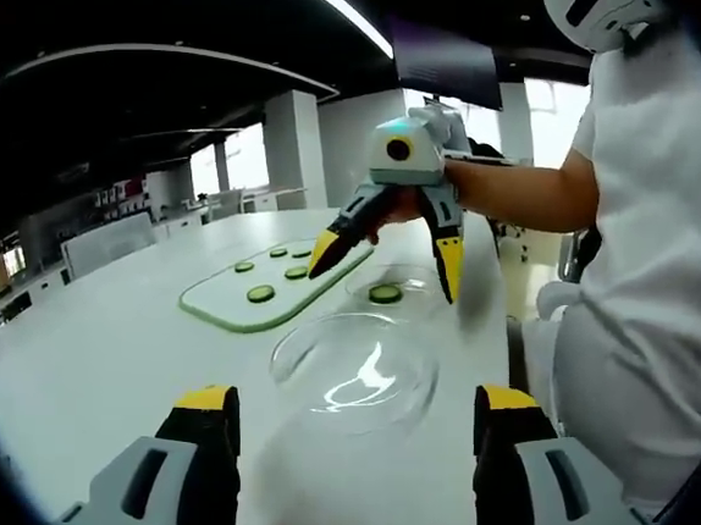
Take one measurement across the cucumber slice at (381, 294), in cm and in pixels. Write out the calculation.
Real size ≈ 3.3 cm
Opposite edges: (369, 294), (402, 294)
Apparent size = 402 - 369 = 33 px
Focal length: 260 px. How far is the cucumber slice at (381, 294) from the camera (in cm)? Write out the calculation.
Distance = focal length × real size / apparent size = 260 × 3.3 / 33 = 26.0 cm
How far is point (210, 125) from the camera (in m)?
4.491
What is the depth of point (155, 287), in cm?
35.3
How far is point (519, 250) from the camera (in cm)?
253.1
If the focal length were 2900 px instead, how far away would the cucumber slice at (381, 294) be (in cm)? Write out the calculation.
Distance = focal length × real size / apparent size = 2900 × 3.3 / 33 = 290.0 cm
